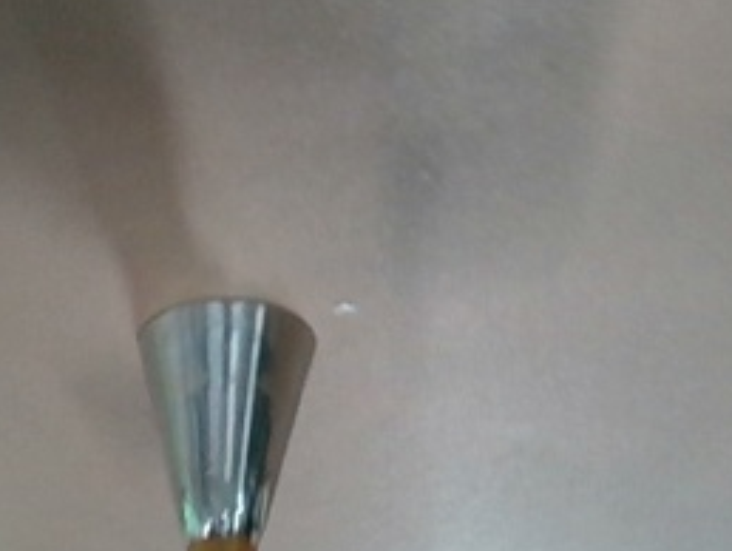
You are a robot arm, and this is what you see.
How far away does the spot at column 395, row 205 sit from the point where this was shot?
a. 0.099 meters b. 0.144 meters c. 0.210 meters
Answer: c
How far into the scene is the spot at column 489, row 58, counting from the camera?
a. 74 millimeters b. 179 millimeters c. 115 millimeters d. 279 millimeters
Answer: b
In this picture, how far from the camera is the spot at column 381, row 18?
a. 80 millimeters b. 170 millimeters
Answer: b
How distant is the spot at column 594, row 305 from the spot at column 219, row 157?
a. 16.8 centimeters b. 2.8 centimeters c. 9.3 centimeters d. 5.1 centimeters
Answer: c
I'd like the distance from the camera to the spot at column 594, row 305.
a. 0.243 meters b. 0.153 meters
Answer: a
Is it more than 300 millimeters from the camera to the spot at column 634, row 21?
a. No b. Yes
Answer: a
